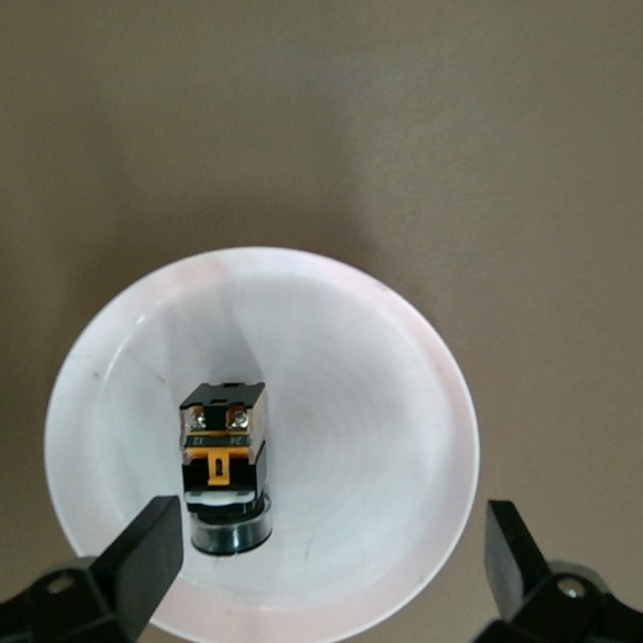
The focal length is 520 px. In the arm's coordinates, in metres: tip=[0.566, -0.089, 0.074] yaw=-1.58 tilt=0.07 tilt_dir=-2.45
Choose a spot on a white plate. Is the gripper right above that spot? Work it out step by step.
White plate: pixel (374, 449)
Spot straight below the gripper: (340, 428)
Offset right in the image ≈ 0.015 m
Offset up in the image ≈ -0.010 m
Image right, in the arm's axes = (cos(yaw), sin(yaw)) = (cos(-1.58), sin(-1.58)) = (-0.009, -1.000)
Image up, in the arm's axes = (-sin(yaw), cos(yaw)) = (1.000, -0.009)
Move = offset right × image right + offset up × image up = 0.015 × (-0.009, -1.000) + (-0.010) × (1.000, -0.009) = (-0.010, -0.015) m
Target = tip + move = (0.566, -0.089) + (-0.010, -0.015) = (0.556, -0.104) m
Distance to move = √((-0.010)² + (-0.015)²) = 0.018 m
Lined up (within 0.02 m)? 0.018 < 0.02, so yes
